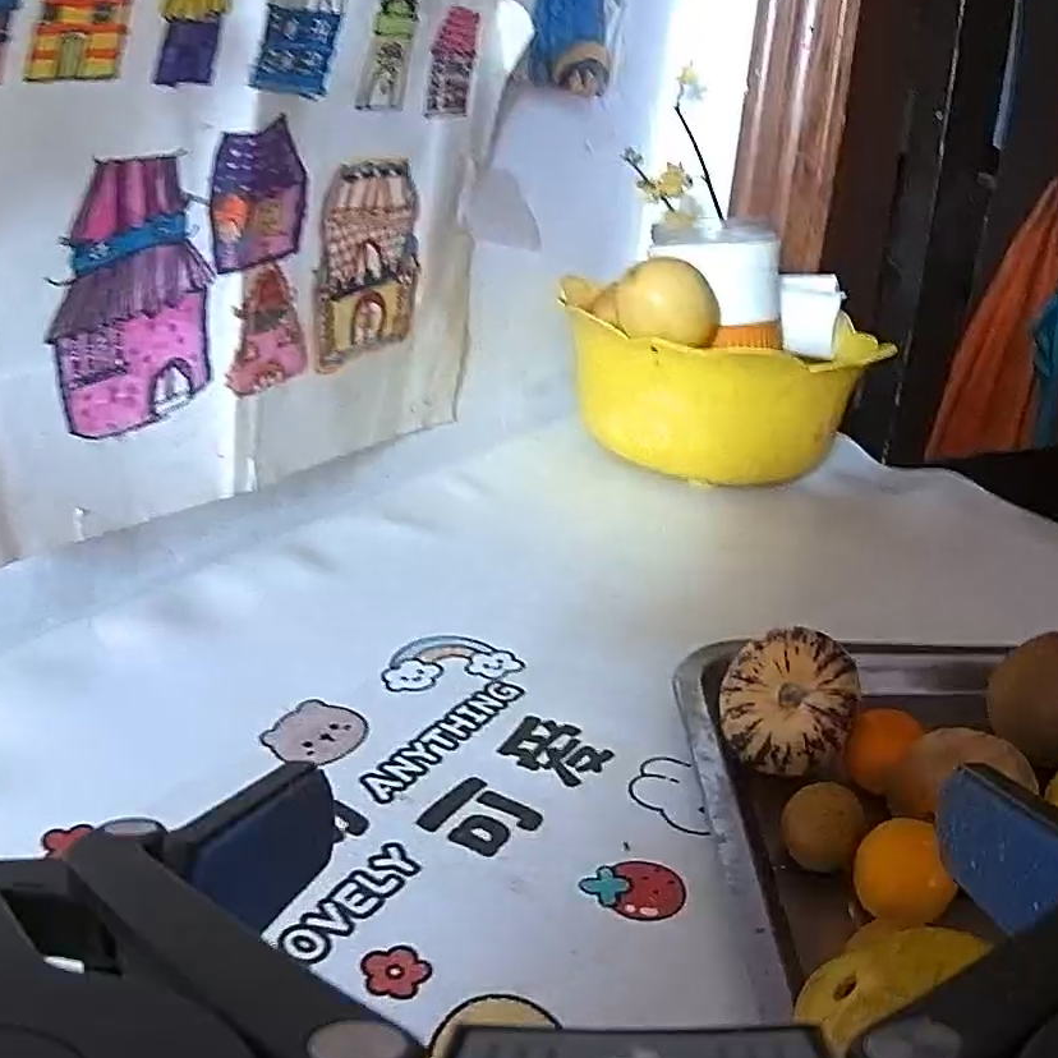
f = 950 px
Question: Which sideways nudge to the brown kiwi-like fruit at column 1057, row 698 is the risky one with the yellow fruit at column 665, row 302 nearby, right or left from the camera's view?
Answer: Left.

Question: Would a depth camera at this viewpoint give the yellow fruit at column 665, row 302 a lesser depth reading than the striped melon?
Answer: No.

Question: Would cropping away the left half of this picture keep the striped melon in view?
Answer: Yes.

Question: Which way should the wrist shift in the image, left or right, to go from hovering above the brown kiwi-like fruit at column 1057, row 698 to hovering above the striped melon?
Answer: Left.

